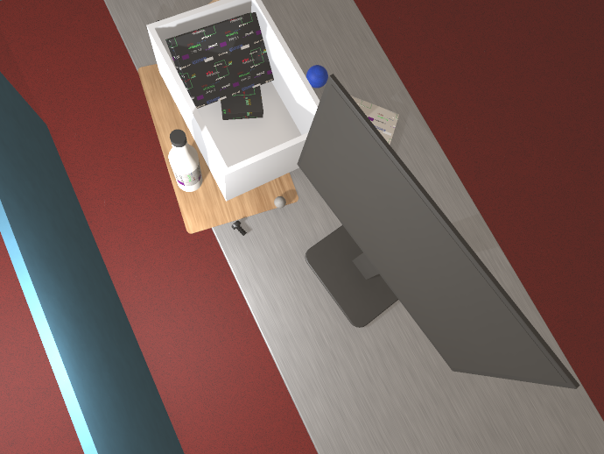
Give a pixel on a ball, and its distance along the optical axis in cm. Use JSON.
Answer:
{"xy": [317, 76], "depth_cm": 109.4}

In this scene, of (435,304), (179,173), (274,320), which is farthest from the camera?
(274,320)

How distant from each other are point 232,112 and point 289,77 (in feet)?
0.534

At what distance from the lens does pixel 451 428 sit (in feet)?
3.214

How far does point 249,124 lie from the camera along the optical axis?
108.4 centimetres

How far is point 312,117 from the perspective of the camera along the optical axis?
989 mm

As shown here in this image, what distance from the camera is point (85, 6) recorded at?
1.771 metres

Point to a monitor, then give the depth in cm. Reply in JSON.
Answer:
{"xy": [410, 253], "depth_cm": 73.1}

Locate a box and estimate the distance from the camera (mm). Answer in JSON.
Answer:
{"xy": [221, 59], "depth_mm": 987}

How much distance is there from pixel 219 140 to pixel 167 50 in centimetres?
23.7

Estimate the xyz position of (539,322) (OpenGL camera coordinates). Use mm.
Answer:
(582, -235, -1075)

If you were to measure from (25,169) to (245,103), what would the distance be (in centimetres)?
59.7

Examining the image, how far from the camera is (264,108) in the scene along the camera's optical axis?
110.2 centimetres

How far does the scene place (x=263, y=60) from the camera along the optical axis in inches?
40.60

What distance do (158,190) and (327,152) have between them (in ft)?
3.396

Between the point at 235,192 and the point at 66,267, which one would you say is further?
the point at 66,267

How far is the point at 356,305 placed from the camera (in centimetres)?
100.6

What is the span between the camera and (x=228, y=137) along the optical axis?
106.7 cm

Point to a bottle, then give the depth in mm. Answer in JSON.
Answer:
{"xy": [185, 162], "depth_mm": 873}

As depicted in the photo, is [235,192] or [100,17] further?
[100,17]

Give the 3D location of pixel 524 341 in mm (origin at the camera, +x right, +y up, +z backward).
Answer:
(304, -156, -598)
